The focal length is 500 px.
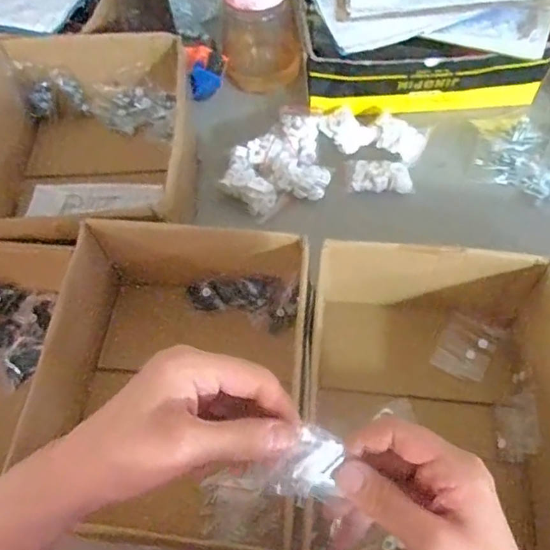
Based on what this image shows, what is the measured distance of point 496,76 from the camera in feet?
2.291

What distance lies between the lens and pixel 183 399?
0.268 m

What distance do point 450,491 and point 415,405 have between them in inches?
11.18

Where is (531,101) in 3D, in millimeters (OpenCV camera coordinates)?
(384, -259, 754)

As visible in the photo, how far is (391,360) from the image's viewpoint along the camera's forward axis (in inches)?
22.38

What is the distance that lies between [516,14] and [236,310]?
0.548 m

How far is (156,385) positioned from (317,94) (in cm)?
60.2

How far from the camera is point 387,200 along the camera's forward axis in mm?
686

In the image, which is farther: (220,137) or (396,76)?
(220,137)

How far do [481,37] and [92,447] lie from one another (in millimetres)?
693

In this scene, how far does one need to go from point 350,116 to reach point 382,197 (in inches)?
5.47

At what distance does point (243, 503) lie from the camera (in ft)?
1.629

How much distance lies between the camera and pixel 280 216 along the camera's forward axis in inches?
27.06

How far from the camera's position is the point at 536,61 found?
66.8 centimetres

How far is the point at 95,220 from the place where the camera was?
55.3cm

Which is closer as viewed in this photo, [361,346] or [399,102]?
[361,346]

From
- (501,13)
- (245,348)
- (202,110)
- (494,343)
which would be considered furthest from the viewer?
(202,110)

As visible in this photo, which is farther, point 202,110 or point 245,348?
point 202,110

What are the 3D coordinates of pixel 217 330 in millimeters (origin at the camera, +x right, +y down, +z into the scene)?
(-71, 70, 624)

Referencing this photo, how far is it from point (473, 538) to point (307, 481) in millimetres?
92

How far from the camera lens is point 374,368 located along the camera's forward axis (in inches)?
22.30

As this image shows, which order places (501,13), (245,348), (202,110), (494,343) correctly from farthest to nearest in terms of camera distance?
(202,110) → (501,13) → (245,348) → (494,343)

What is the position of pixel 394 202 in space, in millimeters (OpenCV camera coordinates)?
(164, -97, 684)
